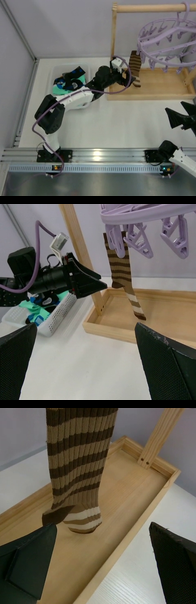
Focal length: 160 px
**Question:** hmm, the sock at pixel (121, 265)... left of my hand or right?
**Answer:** Right

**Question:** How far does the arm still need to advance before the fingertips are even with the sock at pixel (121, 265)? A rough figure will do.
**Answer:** About 30 centimeters

